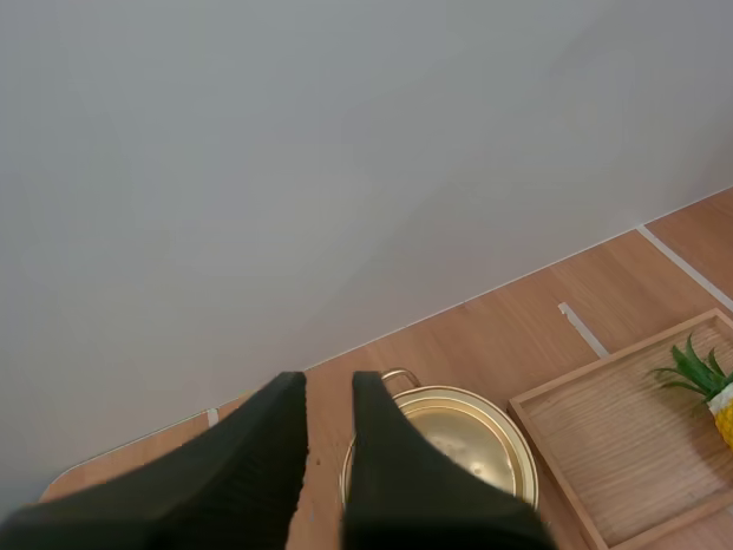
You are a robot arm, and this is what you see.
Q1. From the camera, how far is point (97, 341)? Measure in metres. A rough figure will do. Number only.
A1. 0.42

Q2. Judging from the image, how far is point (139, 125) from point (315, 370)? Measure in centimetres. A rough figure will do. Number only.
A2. 37

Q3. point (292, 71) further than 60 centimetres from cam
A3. nope

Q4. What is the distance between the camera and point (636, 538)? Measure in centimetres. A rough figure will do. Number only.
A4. 38

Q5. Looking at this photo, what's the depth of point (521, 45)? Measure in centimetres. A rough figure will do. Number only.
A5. 34

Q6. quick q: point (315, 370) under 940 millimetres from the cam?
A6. yep

